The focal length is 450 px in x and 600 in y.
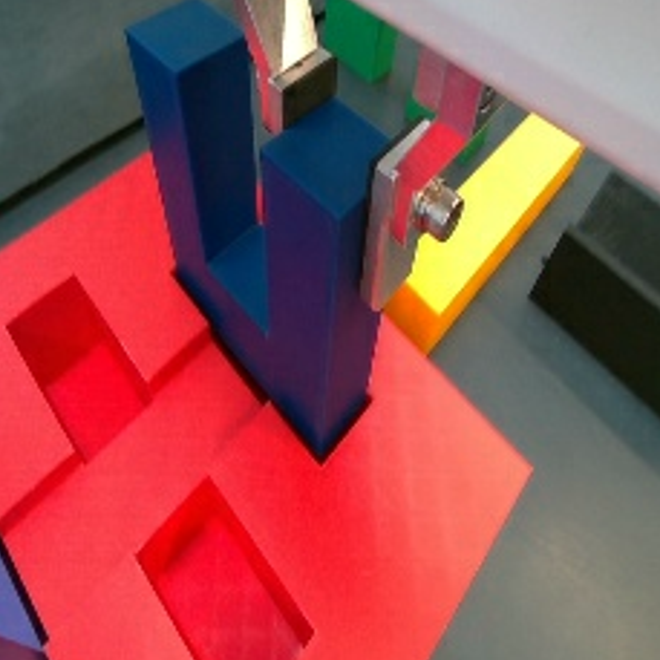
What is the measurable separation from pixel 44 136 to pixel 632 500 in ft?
1.312

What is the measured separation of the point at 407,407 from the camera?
0.199 metres

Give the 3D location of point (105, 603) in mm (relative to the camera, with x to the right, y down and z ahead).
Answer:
(-78, 72, 153)

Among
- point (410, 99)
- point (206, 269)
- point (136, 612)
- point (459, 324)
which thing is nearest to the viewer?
point (136, 612)

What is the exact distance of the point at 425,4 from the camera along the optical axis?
73 millimetres

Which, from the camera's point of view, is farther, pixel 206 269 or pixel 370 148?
pixel 206 269

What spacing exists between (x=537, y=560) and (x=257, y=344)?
163mm

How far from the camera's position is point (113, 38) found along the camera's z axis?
0.320 metres

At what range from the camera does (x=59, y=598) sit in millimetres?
160

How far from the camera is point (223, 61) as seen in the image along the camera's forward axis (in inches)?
6.19

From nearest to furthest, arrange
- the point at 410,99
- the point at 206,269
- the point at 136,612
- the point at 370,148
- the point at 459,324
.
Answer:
the point at 370,148 → the point at 136,612 → the point at 206,269 → the point at 459,324 → the point at 410,99

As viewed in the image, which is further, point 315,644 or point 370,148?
point 315,644

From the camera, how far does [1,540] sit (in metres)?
0.172

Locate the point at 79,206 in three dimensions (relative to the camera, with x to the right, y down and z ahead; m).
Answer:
(-0.131, -0.049, 0.229)

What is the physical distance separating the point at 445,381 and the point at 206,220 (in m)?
0.117

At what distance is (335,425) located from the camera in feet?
0.630

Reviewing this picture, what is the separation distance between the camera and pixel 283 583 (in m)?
0.163

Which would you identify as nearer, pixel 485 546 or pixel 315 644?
pixel 315 644

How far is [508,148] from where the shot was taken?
1.022 ft

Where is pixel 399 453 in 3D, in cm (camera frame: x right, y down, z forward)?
(2.9, 3.9, 18.9)

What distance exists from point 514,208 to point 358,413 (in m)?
0.154

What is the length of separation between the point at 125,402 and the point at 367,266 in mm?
159

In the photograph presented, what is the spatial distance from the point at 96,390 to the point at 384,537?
0.161m
